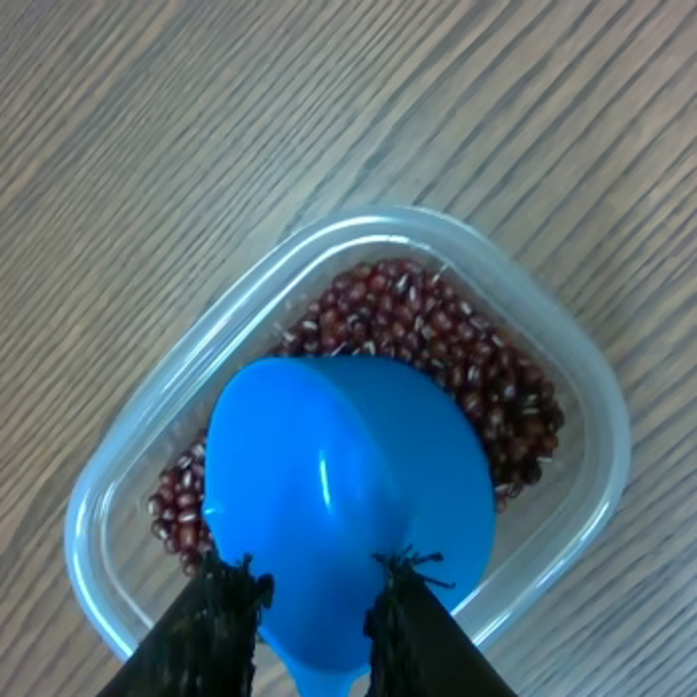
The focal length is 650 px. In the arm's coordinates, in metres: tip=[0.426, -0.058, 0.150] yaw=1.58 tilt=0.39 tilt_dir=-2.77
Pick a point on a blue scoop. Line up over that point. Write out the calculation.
Blue scoop: pixel (348, 465)
Where the gripper would land: (352, 506)
Error right in the picture ≈ -0.002 m
Error up in the picture ≈ 0.008 m
Picture right, in the arm's axes = (cos(yaw), sin(yaw)) = (cos(1.58), sin(1.58)) = (-0.009, 1.000)
Picture up, in the arm's axes = (-sin(yaw), cos(yaw)) = (-1.000, -0.009)
Move = error right × picture right + error up × picture up = -0.002 × (-0.009, 1.000) + 0.008 × (-1.000, -0.009) = (-0.008, -0.002) m
New position = tip + move = (0.426, -0.058) + (-0.008, -0.002) = (0.418, -0.060) m
Length of the move = √((-0.008)² + (-0.002)²) = 0.008 m
Lined up before moving (within 0.02 m)? 0.008 < 0.02, so yes
